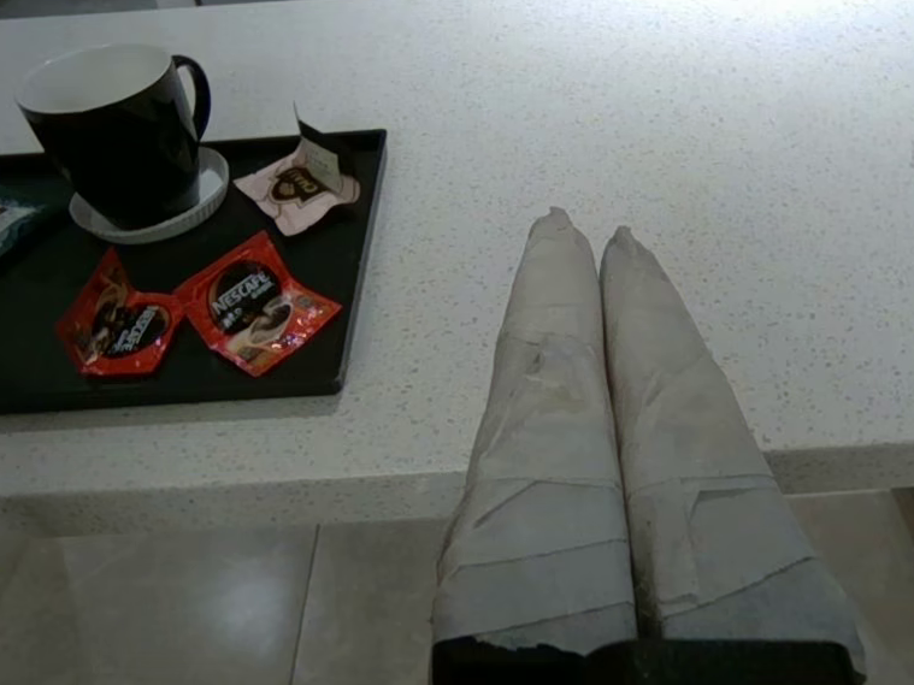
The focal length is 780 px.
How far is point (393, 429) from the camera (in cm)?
36.4
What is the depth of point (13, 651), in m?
1.15
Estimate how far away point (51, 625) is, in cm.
117.5
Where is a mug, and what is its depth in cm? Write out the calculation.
Pixel: (117, 127)
Opposite edges: (91, 48), (174, 214)
Size in pixels = √((174 - 91)² + (214 - 48)²) = 186 px
Physical size ≈ 10.4 cm
Distance = focal length · physical size / size in pixels = 780 · 10.4 / 186 = 43.6 cm
